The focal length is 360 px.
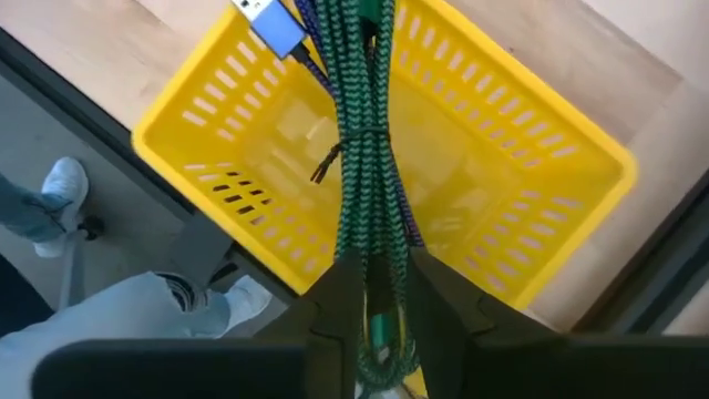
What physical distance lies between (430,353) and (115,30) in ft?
0.734

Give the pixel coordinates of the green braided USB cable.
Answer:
(360, 144)

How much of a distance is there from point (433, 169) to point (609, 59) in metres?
0.104

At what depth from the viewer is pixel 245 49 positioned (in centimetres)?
14.8

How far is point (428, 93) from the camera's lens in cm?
17.8

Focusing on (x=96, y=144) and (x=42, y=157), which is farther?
(x=42, y=157)

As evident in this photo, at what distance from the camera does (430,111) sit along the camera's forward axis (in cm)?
18.3

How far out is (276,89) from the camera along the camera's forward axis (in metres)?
0.177

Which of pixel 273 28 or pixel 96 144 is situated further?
pixel 96 144

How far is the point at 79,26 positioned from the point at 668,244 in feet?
1.071

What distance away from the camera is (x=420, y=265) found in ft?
0.296

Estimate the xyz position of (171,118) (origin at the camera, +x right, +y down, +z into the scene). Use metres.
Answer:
(-0.070, -0.032, 0.138)

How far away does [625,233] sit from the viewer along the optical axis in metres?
0.183

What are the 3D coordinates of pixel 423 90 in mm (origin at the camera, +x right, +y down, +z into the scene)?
(36, -55, 178)

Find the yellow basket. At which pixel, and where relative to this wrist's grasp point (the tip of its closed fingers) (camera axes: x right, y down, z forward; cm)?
(255,94), offset (-5.6, -6.9, 6.0)

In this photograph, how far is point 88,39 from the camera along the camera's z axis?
0.194 m

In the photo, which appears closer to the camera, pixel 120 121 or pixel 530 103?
pixel 530 103

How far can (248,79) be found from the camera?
0.522 feet

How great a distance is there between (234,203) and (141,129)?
0.142 feet
